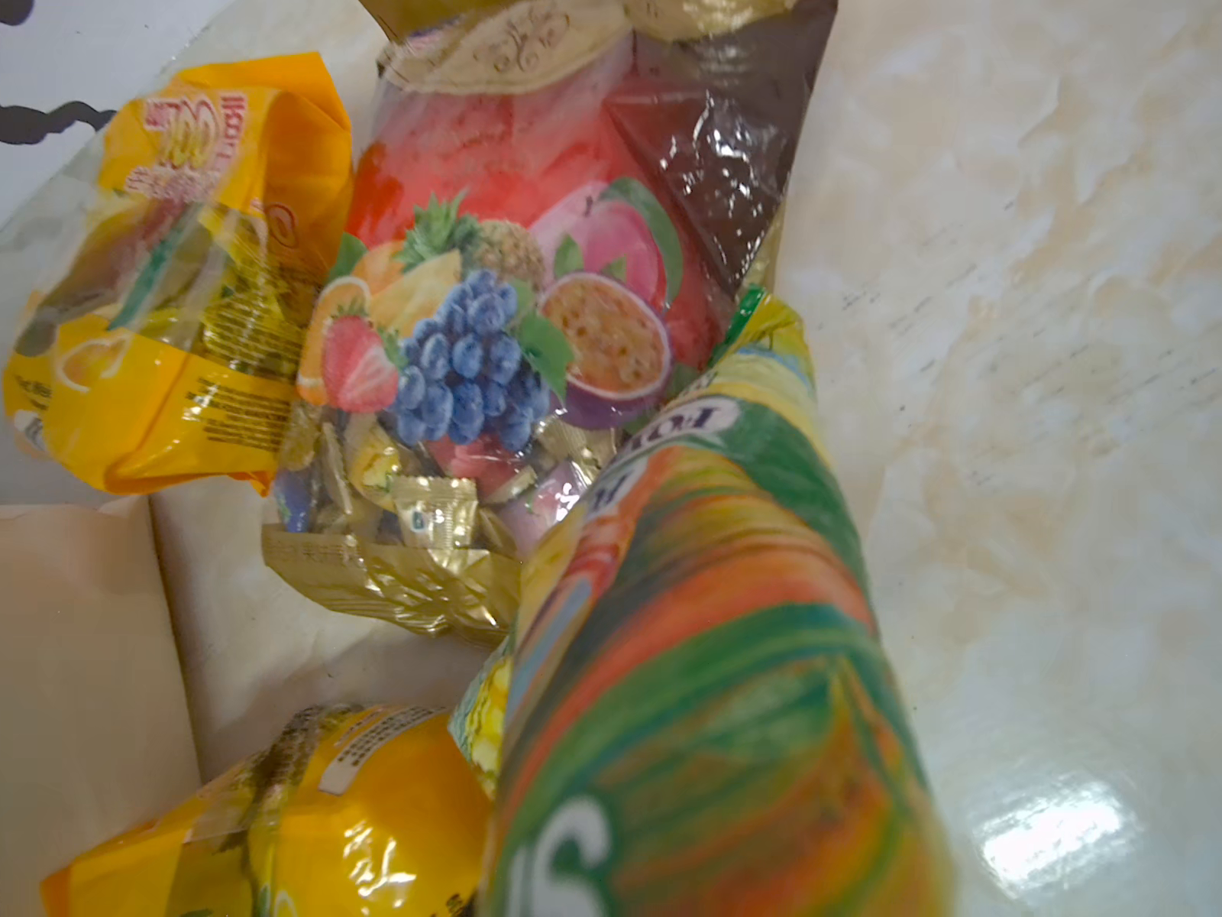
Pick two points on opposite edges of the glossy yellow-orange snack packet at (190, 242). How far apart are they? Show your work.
Real span: about 15.8 cm
Endpoints: (119, 492), (242, 63)
Span in pixels = sqrt((242 - 119)^2 + (492 - 63)^2) = 446 px
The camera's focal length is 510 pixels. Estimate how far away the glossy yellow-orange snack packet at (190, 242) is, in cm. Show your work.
Distance from the camera = focal length * real span / span in pixels = 510 * 15.8 / 446 = 18.1 cm
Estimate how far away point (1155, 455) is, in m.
0.146
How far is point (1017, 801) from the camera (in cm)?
14.0
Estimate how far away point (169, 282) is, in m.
0.187
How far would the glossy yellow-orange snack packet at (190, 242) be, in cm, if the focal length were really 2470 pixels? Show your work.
Distance from the camera = focal length * real span / span in pixels = 2470 * 15.8 / 446 = 87.5 cm
